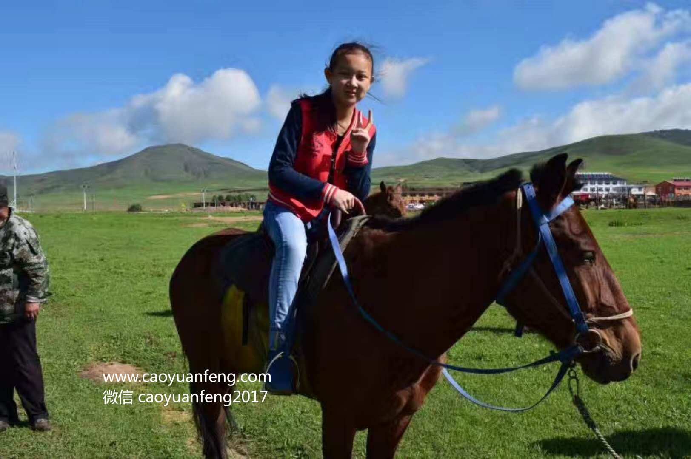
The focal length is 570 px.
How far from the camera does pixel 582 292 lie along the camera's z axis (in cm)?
262

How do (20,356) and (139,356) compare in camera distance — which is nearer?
(20,356)

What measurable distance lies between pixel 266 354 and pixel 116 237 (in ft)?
124

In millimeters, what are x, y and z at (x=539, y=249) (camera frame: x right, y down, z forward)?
(917, 95, 2689)

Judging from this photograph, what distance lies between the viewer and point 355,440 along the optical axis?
18.9 ft

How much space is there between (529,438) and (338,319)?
12.3ft

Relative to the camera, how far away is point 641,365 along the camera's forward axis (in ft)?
27.5

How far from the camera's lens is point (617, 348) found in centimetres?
259

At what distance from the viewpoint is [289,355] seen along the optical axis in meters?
3.33

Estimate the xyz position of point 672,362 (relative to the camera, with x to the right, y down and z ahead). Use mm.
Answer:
(4883, 1988, 8516)

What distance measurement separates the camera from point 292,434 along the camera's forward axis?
19.1ft

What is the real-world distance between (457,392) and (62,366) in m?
5.79

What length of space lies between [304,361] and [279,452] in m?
2.54

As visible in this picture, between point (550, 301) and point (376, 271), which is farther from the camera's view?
point (376, 271)

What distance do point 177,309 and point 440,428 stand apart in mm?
3112

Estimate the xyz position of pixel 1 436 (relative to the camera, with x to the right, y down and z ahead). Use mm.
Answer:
(-3629, 2184, 6008)

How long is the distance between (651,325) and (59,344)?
1105 cm

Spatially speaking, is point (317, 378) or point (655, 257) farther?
point (655, 257)

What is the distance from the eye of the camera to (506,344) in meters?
9.66

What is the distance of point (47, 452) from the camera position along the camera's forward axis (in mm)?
5594

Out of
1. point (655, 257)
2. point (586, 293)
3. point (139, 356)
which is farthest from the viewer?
point (655, 257)

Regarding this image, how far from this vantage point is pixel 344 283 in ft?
10.6

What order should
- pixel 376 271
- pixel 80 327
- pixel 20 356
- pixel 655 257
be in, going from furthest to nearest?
pixel 655 257 → pixel 80 327 → pixel 20 356 → pixel 376 271
